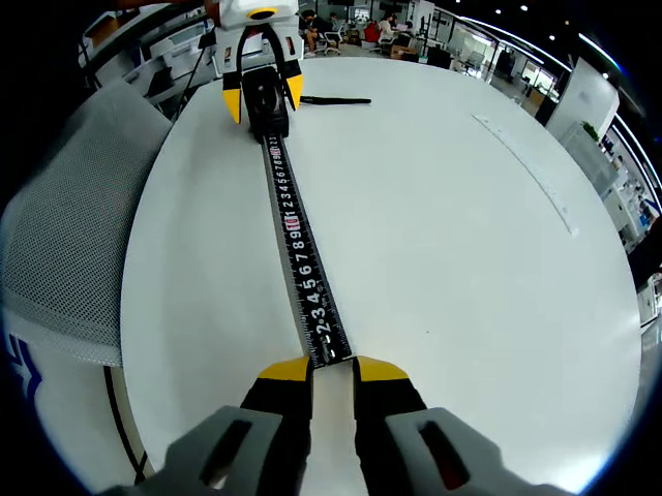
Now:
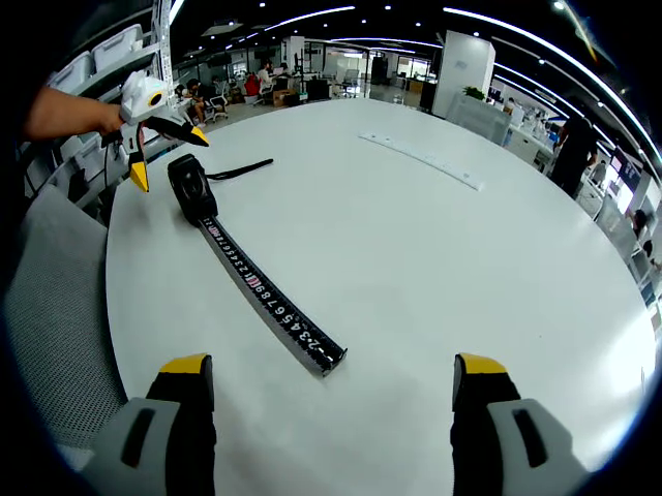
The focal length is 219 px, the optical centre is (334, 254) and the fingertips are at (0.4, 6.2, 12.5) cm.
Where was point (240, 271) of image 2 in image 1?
[283, 205]
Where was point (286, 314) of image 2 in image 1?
[309, 277]
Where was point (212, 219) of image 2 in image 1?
[279, 139]
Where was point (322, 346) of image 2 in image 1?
[330, 335]
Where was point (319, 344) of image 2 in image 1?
[328, 331]
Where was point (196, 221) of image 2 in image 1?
[260, 137]
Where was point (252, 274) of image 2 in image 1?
[295, 214]
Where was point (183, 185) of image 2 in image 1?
[255, 96]
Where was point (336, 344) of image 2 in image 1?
[347, 341]
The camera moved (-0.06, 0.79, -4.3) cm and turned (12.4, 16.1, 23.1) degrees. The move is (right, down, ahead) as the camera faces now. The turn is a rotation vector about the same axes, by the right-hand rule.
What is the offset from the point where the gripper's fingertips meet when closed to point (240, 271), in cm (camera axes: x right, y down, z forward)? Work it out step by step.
Match in image 1: (283, 205)
Lens distortion: too large to triangulate
Estimated depth ≈ 19.6 cm
Right of the camera ≈ -9.0 cm
Down from the camera ≈ 1.6 cm
From the fingertips = (right, down, depth) − fingertips = (-9.0, 1.6, 19.6) − (0.4, 6.2, 12.5) = (-9.4, -4.6, 7.1) cm
Would closing now pinch that exact spot? no
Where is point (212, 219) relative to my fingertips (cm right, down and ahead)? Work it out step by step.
Match in image 1: (279, 139)
Lens distortion: too large to triangulate
Estimated depth ≈ 24.5 cm
Right of the camera ≈ -15.5 cm
Down from the camera ≈ -4.4 cm
From the fingertips = (right, down, depth) − fingertips = (-15.5, -4.4, 24.5) − (0.4, 6.2, 12.5) = (-15.9, -10.6, 12.0) cm
Would closing now pinch that exact spot? no
